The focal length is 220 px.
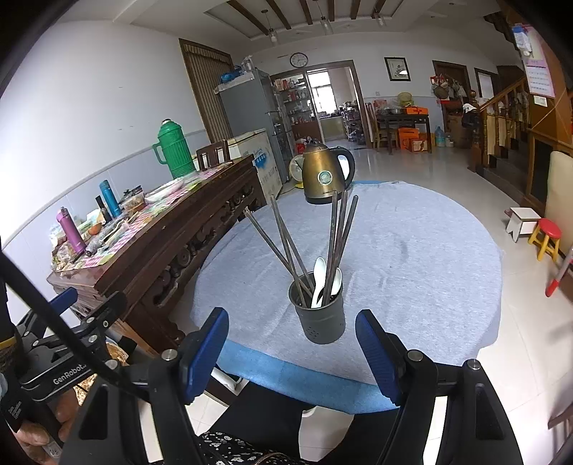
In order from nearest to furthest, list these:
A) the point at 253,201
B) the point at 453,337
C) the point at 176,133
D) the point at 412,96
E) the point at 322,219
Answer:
the point at 453,337 → the point at 322,219 → the point at 176,133 → the point at 253,201 → the point at 412,96

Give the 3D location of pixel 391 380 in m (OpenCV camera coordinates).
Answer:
(0.042, 0.053, 0.073)

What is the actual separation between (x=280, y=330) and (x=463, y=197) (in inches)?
92.31

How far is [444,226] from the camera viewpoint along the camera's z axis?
1.662 feet

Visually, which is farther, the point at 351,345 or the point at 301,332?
the point at 301,332

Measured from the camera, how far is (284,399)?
362 millimetres

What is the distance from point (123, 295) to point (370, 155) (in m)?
4.135

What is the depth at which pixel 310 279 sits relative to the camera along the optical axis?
13.63 inches

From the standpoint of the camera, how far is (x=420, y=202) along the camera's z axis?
0.636 m

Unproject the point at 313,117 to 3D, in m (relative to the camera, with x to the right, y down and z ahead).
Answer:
(0.498, -2.851, 4.000)

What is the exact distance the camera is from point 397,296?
0.378 metres

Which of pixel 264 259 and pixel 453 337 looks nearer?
pixel 453 337

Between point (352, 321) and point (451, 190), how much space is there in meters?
2.376

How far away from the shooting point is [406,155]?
3.163m

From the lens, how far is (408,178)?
234.4 cm

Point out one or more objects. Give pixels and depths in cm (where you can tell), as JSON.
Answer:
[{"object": "dark grey utensil cup", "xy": [321, 320], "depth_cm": 30.5}, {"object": "light blue cloth", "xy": [412, 258], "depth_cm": 44.9}, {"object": "white step", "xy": [523, 222]}, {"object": "red stool", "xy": [546, 238]}]

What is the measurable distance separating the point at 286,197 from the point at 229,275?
495 millimetres

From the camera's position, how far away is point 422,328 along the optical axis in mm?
308
